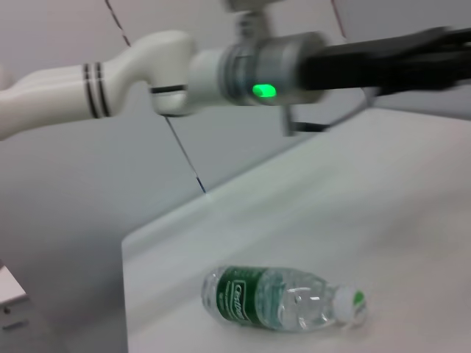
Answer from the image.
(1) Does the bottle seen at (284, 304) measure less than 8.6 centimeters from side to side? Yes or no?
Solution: yes
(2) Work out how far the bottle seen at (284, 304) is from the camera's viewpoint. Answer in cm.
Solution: 42.7
